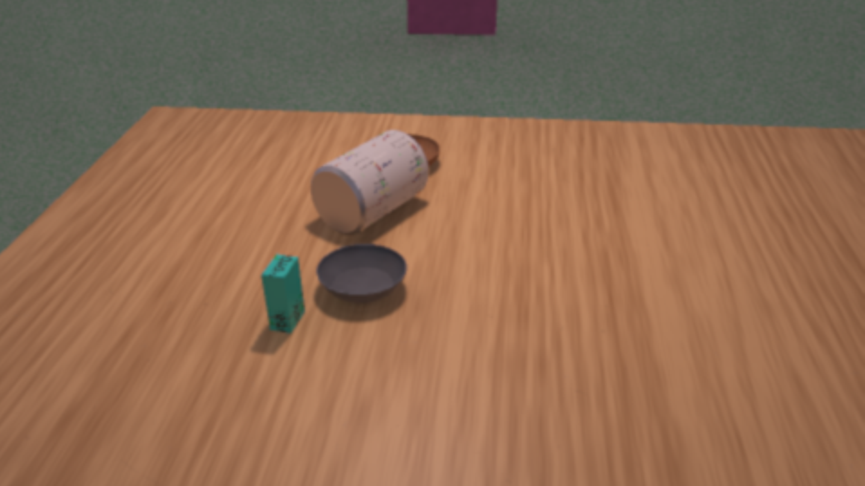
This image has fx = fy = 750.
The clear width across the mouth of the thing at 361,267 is 79 millimeters.
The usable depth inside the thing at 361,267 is 18 millimeters.
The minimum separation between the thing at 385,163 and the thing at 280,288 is 118 millimeters.
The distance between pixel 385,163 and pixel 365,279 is 130 millimeters.
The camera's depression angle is 32 degrees.
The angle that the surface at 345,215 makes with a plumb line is 0 degrees.
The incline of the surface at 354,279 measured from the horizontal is 1 degree.
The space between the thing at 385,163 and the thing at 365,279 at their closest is 36 millimeters.
